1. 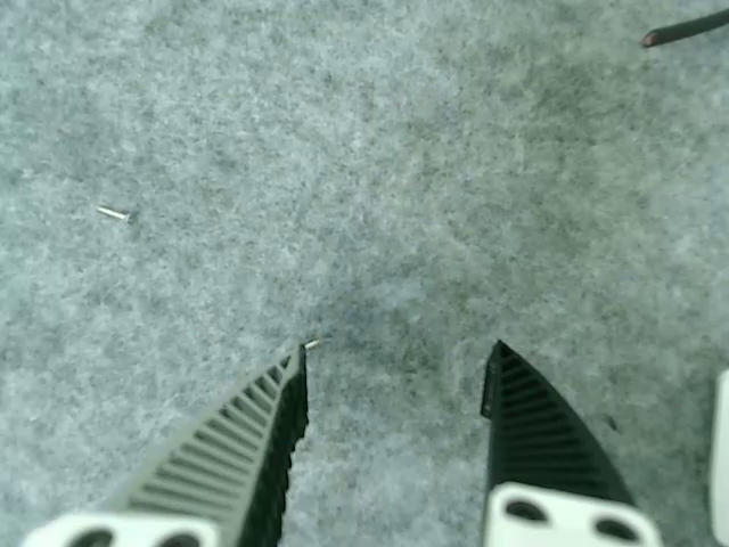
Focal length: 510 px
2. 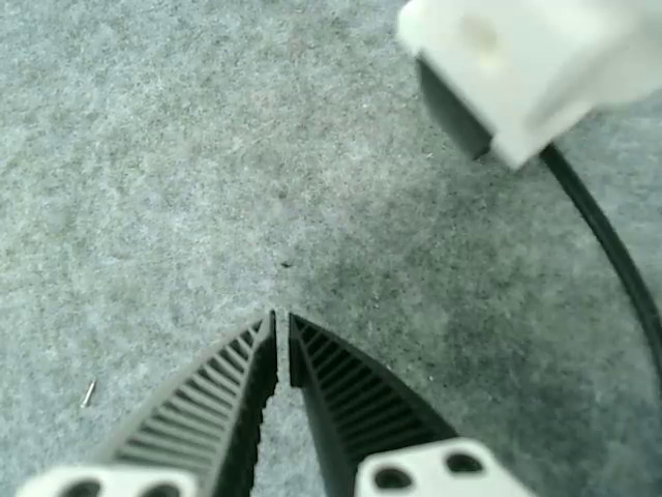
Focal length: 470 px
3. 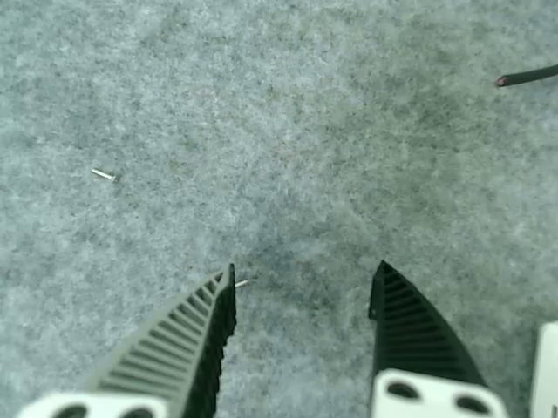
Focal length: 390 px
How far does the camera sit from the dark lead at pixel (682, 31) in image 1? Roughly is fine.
12 cm
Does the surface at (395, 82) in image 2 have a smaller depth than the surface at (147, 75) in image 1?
nope
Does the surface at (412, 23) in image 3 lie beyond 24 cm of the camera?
nope
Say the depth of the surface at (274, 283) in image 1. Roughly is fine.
12 cm
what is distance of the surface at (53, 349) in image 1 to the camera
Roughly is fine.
12 cm
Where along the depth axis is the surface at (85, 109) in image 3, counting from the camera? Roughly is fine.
12 cm
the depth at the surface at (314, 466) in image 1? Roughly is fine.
13 cm
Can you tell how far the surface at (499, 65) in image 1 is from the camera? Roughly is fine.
12 cm
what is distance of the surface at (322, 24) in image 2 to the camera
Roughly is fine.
16 cm
